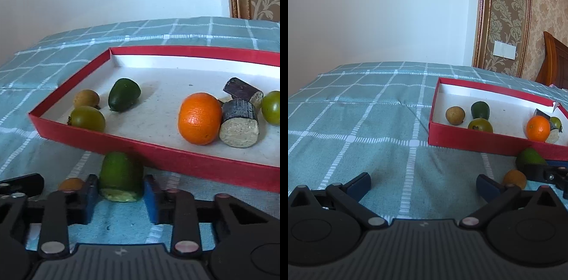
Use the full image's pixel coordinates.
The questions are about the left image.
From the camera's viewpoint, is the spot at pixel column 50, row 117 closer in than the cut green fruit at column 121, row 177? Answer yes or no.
no
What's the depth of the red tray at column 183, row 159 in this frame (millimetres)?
around 160 millimetres
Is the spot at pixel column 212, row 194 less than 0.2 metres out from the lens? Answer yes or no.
yes
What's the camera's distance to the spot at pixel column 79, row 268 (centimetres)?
around 4.9 centimetres
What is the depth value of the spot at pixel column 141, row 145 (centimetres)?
around 16.8 centimetres
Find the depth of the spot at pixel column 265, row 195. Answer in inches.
around 5.9 inches
